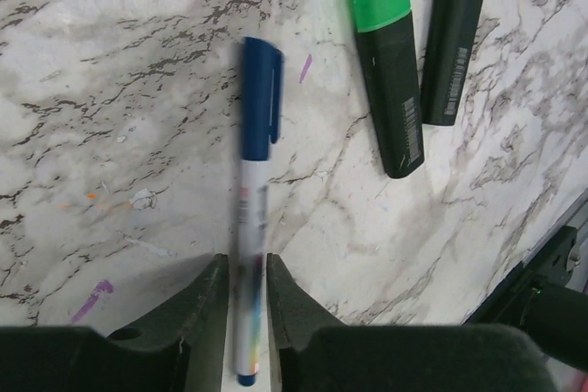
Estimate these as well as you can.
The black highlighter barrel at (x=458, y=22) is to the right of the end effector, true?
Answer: Yes
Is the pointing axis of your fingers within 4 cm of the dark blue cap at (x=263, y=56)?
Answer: No
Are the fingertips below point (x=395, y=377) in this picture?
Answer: No.
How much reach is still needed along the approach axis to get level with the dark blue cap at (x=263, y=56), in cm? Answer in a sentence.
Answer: Along the gripper's pointing direction, the dark blue cap at (x=263, y=56) lies ahead of the fingertips by 4.4 cm.
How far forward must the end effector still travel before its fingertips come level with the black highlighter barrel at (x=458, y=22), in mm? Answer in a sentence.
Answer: Along the gripper's pointing direction, the black highlighter barrel at (x=458, y=22) lies ahead of the fingertips by 104 mm.
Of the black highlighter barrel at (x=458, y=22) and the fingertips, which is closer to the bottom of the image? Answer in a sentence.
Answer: The fingertips are closer to the bottom edge than the black highlighter barrel at (x=458, y=22).
